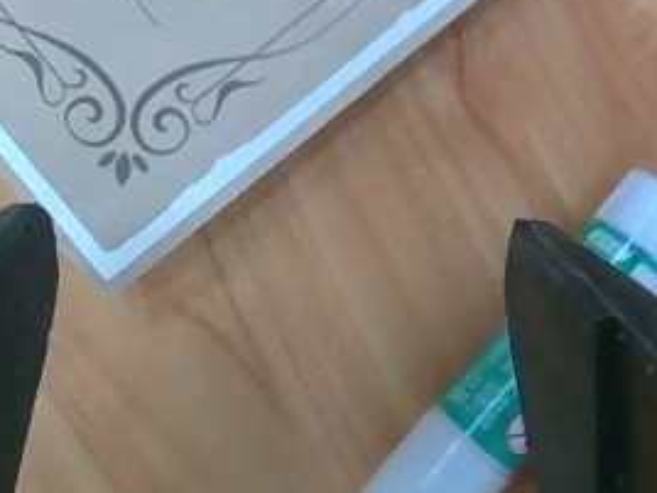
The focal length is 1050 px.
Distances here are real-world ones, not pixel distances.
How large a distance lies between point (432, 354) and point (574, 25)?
7.2cm

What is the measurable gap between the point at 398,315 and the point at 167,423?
0.161ft

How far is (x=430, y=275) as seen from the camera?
21.1 centimetres

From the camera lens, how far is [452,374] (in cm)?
21.5

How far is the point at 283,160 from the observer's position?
20.4 cm

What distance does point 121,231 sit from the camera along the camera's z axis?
0.201 meters

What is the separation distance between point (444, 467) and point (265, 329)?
0.138ft

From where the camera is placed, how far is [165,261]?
0.203 meters

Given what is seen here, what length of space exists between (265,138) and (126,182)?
0.028m

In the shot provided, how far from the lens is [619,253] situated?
197mm

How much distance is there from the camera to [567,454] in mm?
116

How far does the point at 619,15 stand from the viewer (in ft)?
0.687

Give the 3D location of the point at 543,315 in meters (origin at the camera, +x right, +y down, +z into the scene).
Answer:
(0.025, 0.008, 0.126)

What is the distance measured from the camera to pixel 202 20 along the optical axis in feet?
0.648

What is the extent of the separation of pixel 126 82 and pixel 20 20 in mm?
23

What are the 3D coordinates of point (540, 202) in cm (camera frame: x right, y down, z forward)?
(4.3, -0.9, 21.2)

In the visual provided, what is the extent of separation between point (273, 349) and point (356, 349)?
0.016 m

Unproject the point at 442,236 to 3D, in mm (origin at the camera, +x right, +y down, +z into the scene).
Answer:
(23, -2, 210)
